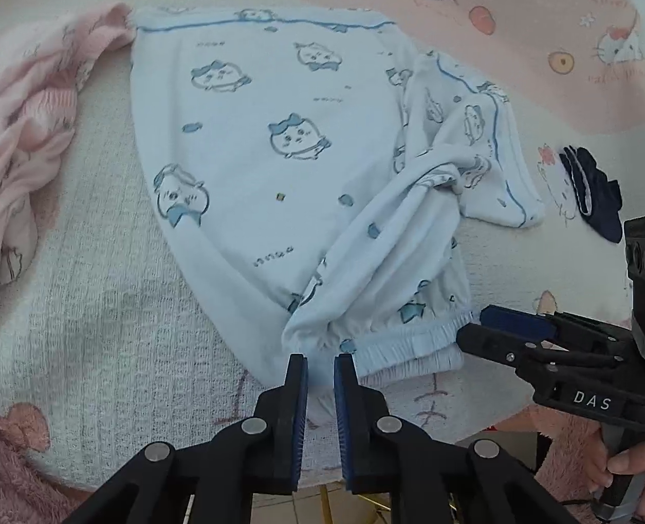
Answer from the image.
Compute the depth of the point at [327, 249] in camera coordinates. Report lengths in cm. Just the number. 17.7
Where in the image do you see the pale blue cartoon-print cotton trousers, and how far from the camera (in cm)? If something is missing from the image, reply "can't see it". [305, 157], 19.5cm
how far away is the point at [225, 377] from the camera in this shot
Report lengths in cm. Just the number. 14.3
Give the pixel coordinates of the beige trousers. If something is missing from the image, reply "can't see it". can't see it
